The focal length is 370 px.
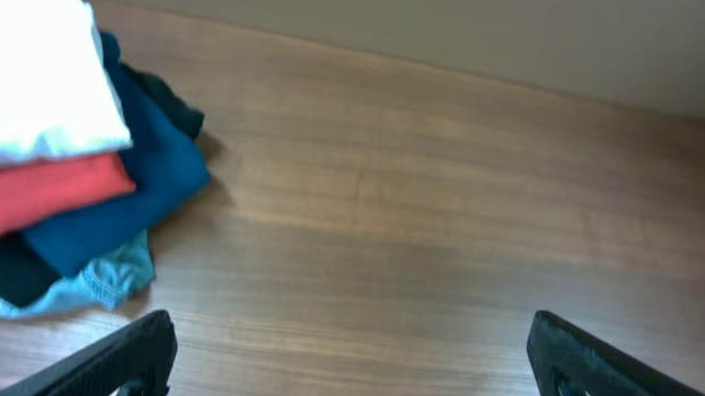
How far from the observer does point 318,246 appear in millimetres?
458

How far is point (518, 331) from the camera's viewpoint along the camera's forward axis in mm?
451

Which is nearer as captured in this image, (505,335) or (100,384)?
(100,384)

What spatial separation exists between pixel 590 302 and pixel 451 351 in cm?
22.5

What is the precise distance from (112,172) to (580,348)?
1.215 feet

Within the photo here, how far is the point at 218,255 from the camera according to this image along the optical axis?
42.7 centimetres

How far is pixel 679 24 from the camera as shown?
1.970ft

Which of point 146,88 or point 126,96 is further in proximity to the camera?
point 146,88

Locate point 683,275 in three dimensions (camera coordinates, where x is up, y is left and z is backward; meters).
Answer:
(-0.120, -0.508, -0.552)

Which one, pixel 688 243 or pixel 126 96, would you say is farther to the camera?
pixel 688 243

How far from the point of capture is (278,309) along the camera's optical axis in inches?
16.06

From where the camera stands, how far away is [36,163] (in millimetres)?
304

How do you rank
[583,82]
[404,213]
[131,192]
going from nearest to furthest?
[131,192]
[404,213]
[583,82]

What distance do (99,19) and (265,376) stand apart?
608 millimetres

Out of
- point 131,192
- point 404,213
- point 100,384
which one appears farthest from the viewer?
point 404,213

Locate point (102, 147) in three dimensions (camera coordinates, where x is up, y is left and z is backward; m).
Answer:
(0.043, 0.213, -0.310)

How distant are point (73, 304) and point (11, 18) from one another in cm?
26.1

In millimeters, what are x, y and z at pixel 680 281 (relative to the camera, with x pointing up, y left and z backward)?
(-126, -498, -545)

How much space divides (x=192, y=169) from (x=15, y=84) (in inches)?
6.04

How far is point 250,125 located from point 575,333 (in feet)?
1.694

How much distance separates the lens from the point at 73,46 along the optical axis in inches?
12.56

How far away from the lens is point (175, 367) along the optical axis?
360mm

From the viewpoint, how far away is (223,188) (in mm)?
474
